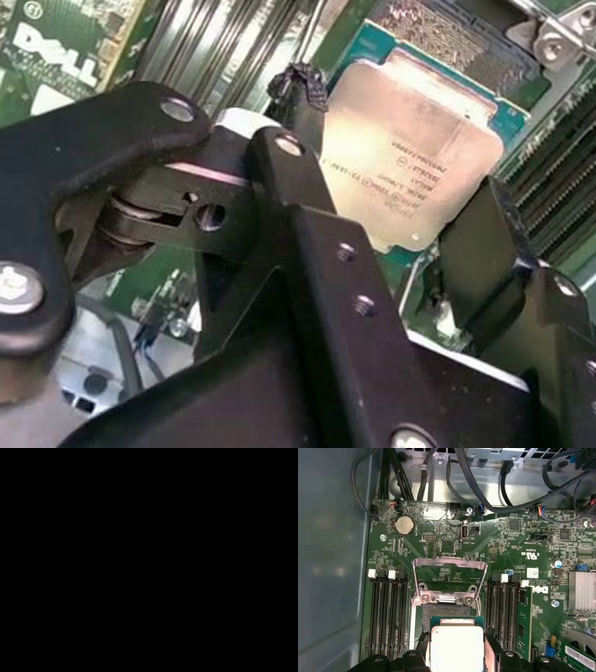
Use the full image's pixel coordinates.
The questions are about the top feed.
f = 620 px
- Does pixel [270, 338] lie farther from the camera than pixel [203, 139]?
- No.
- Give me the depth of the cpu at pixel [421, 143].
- About 0.144 m.
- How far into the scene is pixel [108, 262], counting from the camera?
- About 0.104 m.
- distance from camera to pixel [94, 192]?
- About 0.090 m.
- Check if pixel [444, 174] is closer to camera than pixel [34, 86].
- Yes.
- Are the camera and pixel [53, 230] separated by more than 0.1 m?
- No.
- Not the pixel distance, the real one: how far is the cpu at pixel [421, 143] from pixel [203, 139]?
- About 0.057 m.
